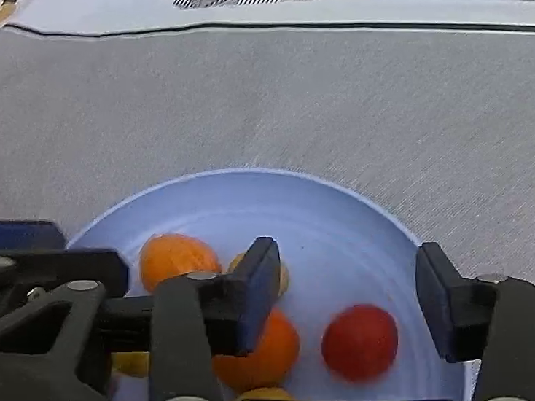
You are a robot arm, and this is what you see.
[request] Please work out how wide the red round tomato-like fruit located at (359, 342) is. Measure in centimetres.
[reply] 3.0 centimeters
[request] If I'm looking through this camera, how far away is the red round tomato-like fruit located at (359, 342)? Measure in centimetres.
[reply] 20.0 centimeters
